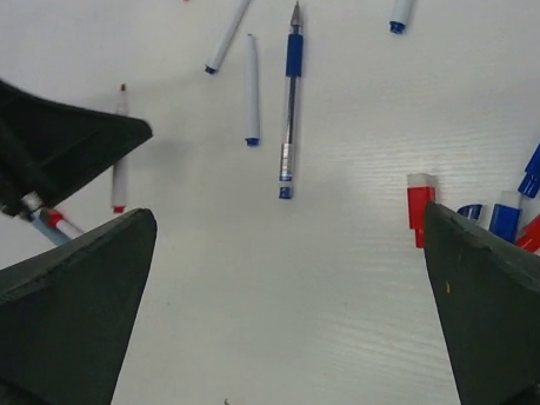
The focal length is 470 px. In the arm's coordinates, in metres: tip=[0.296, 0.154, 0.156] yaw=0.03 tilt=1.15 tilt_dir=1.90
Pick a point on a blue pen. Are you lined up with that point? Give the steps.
Blue pen: pixel (294, 58)
Going straight down, the gripper lands at: (430, 226)
Offset right in the picture ≈ -0.084 m
Offset up in the picture ≈ 0.116 m
Picture right, in the arm's axes = (cos(yaw), sin(yaw)) = (cos(0.03), sin(0.03)) = (1.000, 0.030)
Picture up, in the arm's axes = (-sin(yaw), cos(yaw)) = (-0.030, 1.000)
Move = offset right × picture right + offset up × picture up = -0.084 × (1.000, 0.030) + 0.116 × (-0.030, 1.000) = (-0.087, 0.113) m
Goal = tip + move = (0.296, 0.154) + (-0.087, 0.113) = (0.209, 0.267) m
Length of the move = √((-0.087)² + 0.113²) = 0.143 m
Lined up (within 0.02 m)? 0.143 ≥ 0.02, so no
